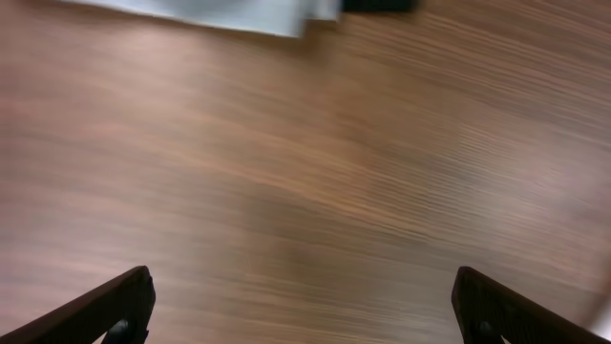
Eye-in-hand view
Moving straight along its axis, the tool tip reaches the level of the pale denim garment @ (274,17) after 8.7 cm.
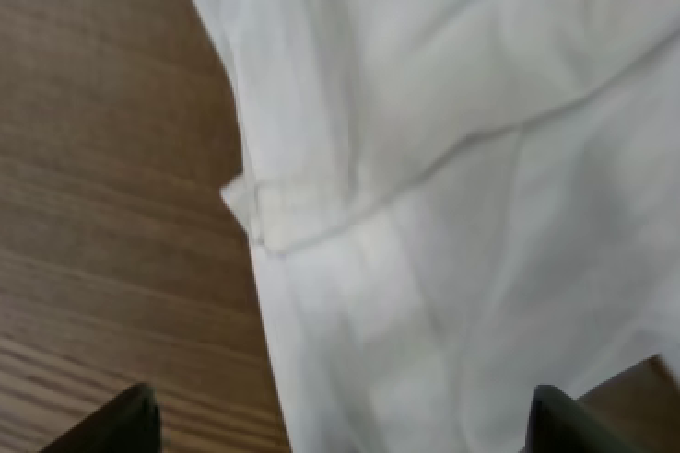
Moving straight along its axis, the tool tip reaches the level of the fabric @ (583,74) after 13.0 cm.
